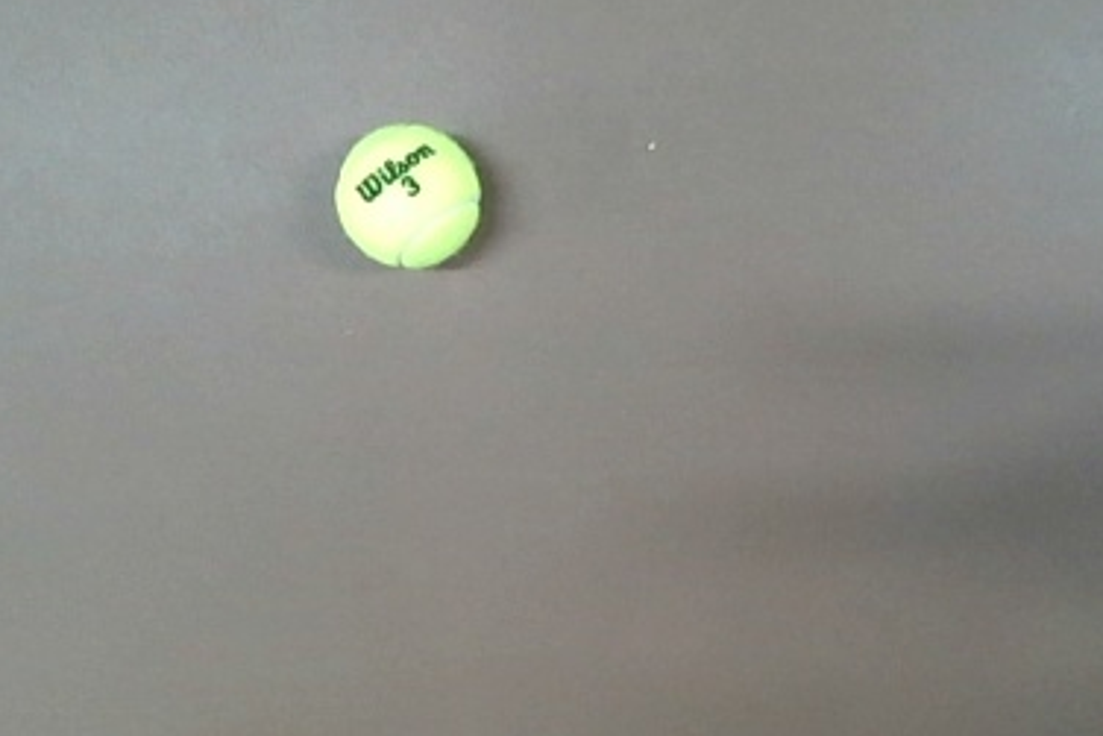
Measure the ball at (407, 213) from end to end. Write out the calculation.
Physical span ≈ 6.7 cm
Edge pixels: (407, 124), (407, 268)
Span in pixels = 268 − 124 = 144 px
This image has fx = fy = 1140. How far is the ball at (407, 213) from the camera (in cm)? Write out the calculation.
Distance from the camera = focal length × physical span / span in pixels = 1140 × 6.7 / 144 = 53.0 cm
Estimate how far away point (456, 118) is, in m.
0.58
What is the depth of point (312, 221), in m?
0.58
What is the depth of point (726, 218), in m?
0.58
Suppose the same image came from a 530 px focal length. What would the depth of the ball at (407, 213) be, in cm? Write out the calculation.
Distance from the camera = focal length × physical span / span in pixels = 530 × 6.7 / 144 = 24.7 cm
